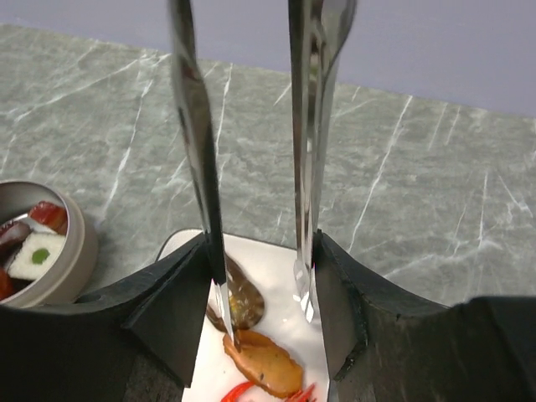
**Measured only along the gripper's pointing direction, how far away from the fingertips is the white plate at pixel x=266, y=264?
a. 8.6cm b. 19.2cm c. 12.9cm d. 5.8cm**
d

